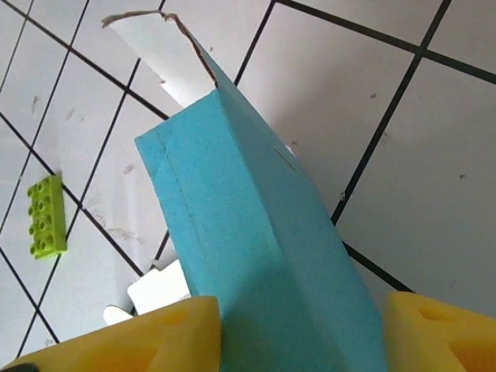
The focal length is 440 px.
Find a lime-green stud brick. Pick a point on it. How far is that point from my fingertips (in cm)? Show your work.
Where the fingertips would meet: at (300, 318), depth ≈ 9.3 cm
Lime-green stud brick: at (46, 211), depth ≈ 35.9 cm
Forward = object depth - fingertip depth = 35.9 - 9.3 = 26.6 cm
Right of the fingertips ≈ -20.2 cm
Down from the fingertips ≈ 1.2 cm
Straight-line distance = √(forward² + right² + down²) = √(26.6² + (-20.2)² + 1.2²) = 33.4 cm
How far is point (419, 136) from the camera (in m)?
0.204
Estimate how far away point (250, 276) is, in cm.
9.2
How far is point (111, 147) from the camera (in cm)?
33.5
